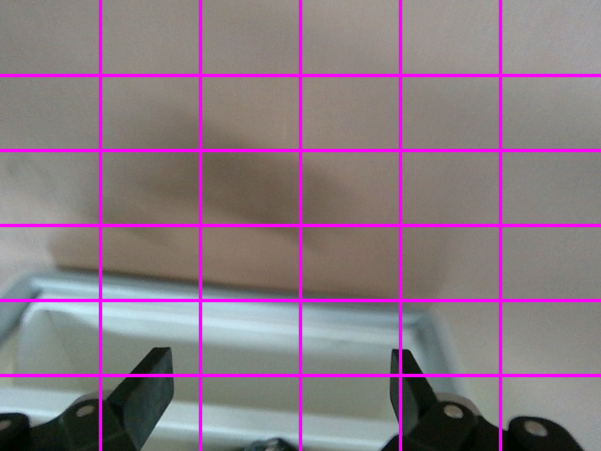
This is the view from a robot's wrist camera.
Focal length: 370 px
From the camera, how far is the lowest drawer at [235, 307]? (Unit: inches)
The camera's distance to the lowest drawer at [235, 307] comes out to 9.8 in.
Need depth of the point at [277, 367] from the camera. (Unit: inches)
In this image, the depth of the point at [277, 367] is roughly 10.6 in.
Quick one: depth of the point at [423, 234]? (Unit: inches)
Along the camera's viewing axis, the point at [423, 234] is 8.7 in out.
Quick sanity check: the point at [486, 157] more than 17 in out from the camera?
no
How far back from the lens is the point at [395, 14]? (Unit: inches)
Judging by eye, the point at [395, 14] is 6.1 in from the camera.
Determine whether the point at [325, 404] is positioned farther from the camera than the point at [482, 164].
yes
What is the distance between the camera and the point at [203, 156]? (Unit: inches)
Looking through the camera, the point at [203, 156] is about 7.9 in away.
